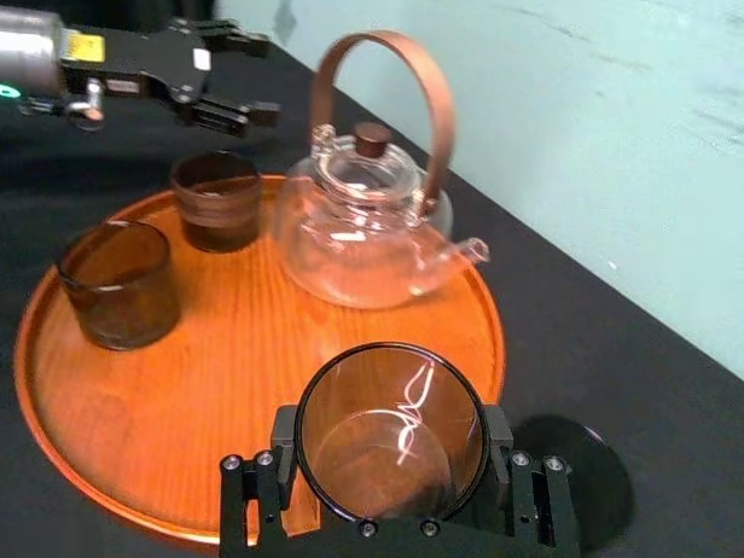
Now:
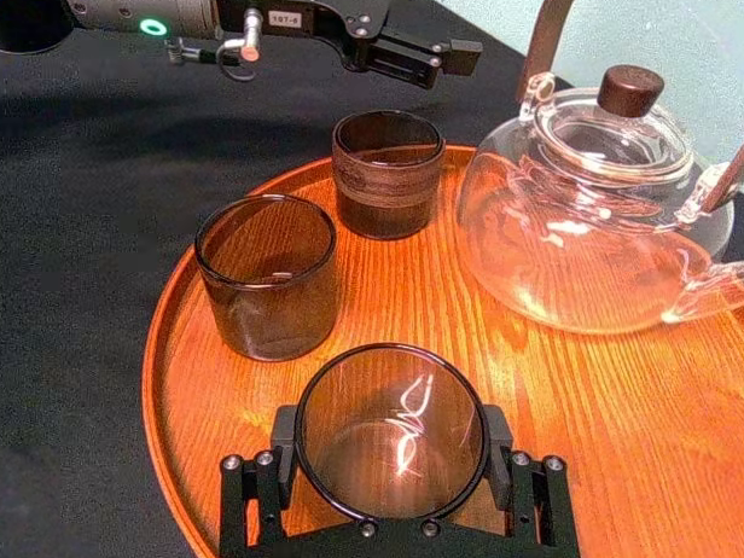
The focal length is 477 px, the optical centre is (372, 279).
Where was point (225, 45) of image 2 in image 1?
[71, 106]
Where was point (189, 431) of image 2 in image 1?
[60, 406]
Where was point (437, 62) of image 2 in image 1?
[245, 119]
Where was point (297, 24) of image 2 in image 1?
[133, 89]
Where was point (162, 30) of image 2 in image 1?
[13, 93]
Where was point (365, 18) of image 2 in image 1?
[186, 87]
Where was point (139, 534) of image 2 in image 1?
[21, 482]
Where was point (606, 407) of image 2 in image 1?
hidden
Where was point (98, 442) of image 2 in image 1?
out of view
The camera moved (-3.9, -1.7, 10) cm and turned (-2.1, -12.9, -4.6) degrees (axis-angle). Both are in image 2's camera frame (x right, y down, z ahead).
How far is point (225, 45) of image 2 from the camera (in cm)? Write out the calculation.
In image 1: (71, 106)
Lens distortion: small
Corrected for the turn = (71, 106) rotated by (2.1, 12.9, 4.6) degrees = (215, 87)
Parallax in y = 87 − 45 = 42 px
Pixels from centre = 87 − 279 = -192 px
Depth = (focal length × move down − pixels from centre × move ahead) / parallax = (477 × (-1.7) − (-192) × 10) / 42 = (-810.9 − (-1920)) / 42 = 1109.1 / 42 = 26.4 cm
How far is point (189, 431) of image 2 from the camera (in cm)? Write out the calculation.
In image 1: (60, 406)
Lens distortion: small
Corrected for the turn = (60, 406) rotated by (2.1, 12.9, 4.6) degrees = (190, 356)
Parallax in y = 356 − 431 = -75 px
Pixels from centre = 356 − 279 = 77 px
Depth = (focal length × move down − pixels from centre × move ahead) / parallax = (477 × (-1.7) − 77 × 10) / (-75) = (-810.9 − 770) / (-75) = -1580.9 / (-75) = 21.1 cm
